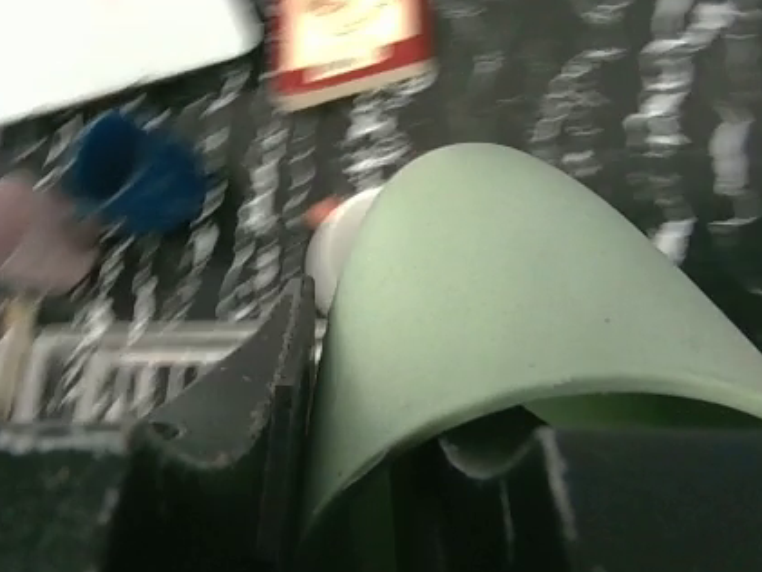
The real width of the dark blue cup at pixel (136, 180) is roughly eleven centimetres.
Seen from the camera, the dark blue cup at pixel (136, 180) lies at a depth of fifty-six centimetres.
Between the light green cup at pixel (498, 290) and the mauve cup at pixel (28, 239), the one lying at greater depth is the mauve cup.
